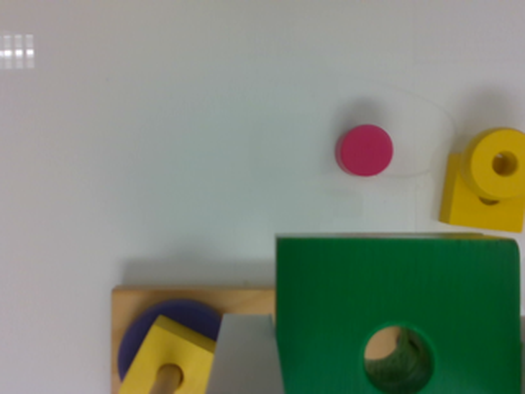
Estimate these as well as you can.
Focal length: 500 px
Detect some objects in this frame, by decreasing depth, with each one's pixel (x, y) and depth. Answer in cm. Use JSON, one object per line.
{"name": "wooden peg board", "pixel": [128, 304], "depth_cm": 34.3}
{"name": "yellow square block", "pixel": [461, 207], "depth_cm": 34.1}
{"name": "yellow ring", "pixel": [493, 166], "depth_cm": 33.9}
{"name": "pink cylinder", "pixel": [365, 151], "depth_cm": 33.2}
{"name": "blue disc", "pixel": [196, 316], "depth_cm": 32.6}
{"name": "yellow square block", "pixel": [168, 342], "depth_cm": 30.6}

